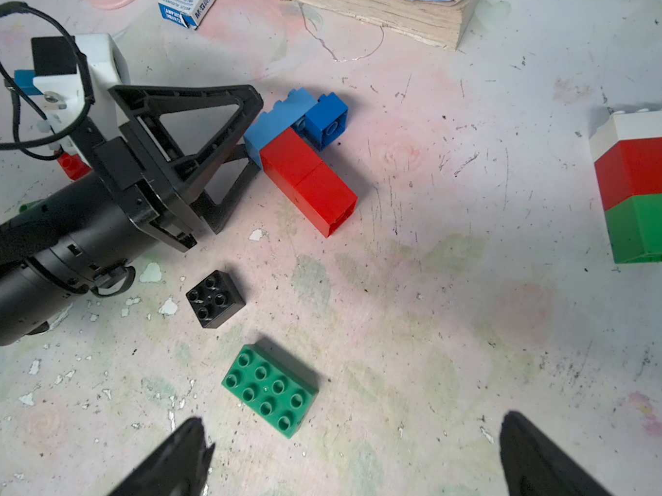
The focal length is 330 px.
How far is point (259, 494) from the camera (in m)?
0.241
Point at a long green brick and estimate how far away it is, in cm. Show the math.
Position in the image: (260, 381)
Endpoints: (232, 364), (304, 415)
Size in the image = √((304 − 232)² + (415 − 364)²) = 88 px
Physical size ≈ 6.4 cm
Distance from the camera = focal length × physical size / size in the image = 330 × 6.4 / 88 = 24.0 cm
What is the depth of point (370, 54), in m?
0.323
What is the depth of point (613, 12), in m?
0.296
